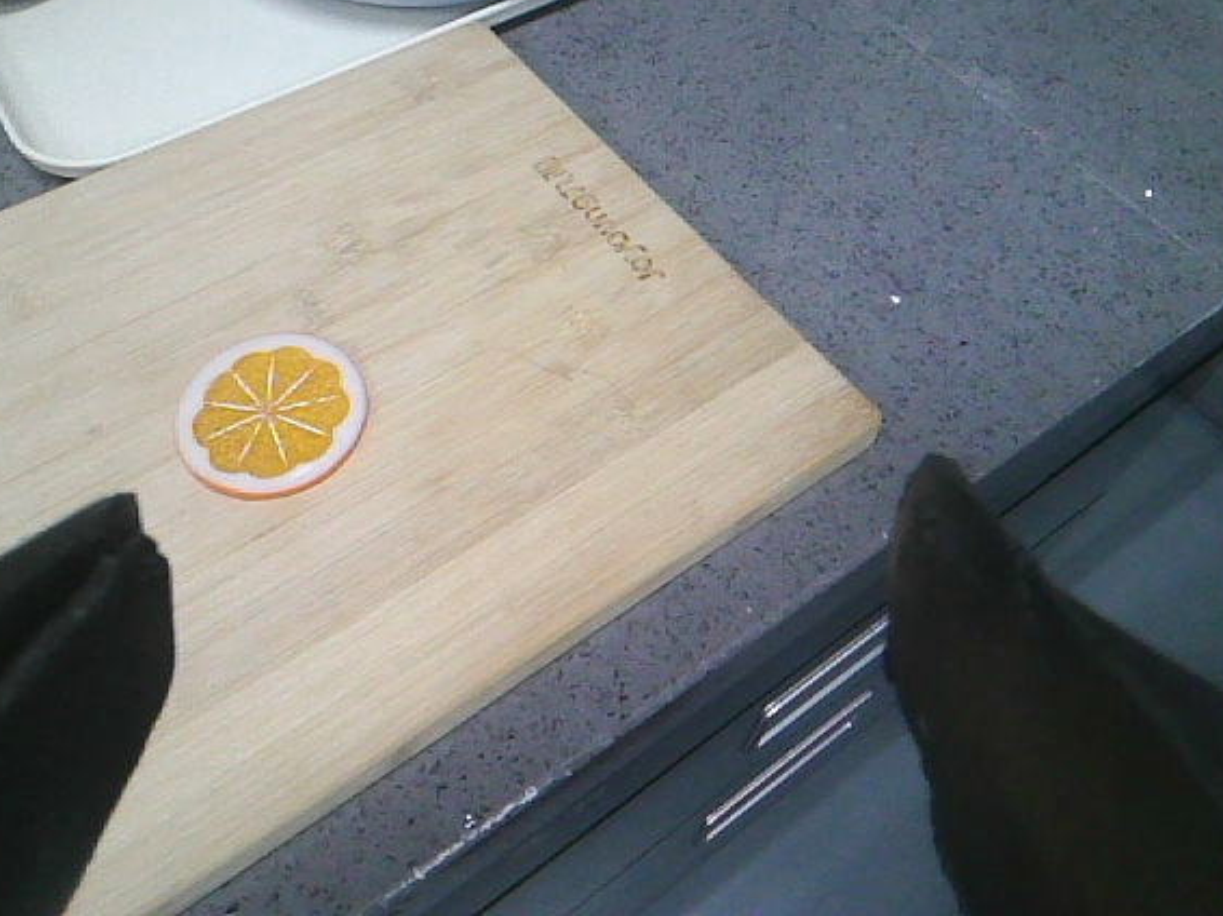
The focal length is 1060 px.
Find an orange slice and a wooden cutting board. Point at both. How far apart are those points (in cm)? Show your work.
Orange slice: at (273, 418), depth ≈ 32.5 cm
Wooden cutting board: at (383, 420), depth ≈ 32.9 cm
Gap across the image ≈ 3.3 cm
Depth gap = 32.9 - 32.5 = 0.4 cm
Straight-line distance = sqrt(gap across the image^2 + depth gap^2) = sqrt(3.3^2 + 0.4^2) = 3.3 cm
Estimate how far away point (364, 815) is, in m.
0.276
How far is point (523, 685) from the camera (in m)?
0.297
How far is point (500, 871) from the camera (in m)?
0.303
